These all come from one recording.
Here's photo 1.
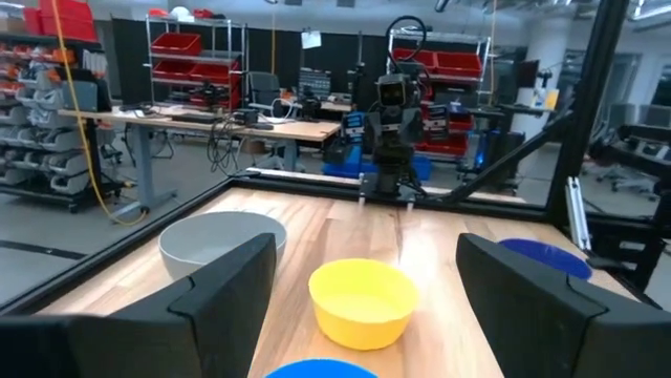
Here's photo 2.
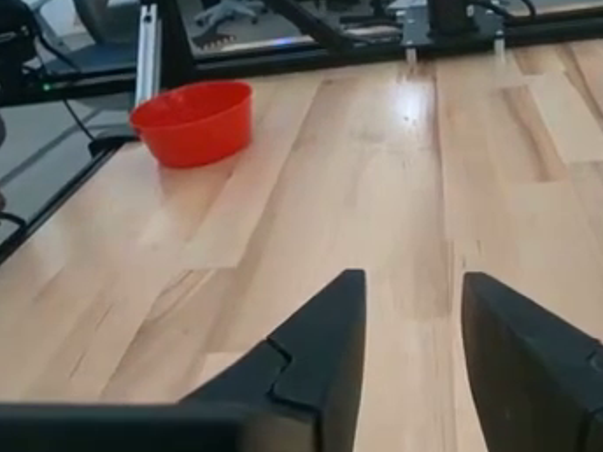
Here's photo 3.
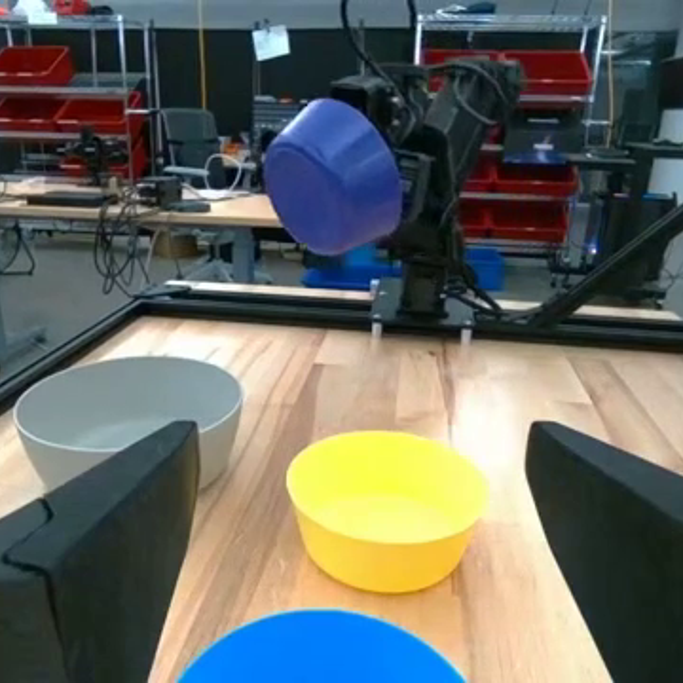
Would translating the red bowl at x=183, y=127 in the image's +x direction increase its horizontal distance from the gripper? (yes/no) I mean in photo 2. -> no
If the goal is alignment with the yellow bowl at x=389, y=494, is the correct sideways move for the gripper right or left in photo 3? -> right
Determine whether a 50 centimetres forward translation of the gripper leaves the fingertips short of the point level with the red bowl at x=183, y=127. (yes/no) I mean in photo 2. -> no
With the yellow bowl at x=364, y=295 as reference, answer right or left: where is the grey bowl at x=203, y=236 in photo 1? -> left
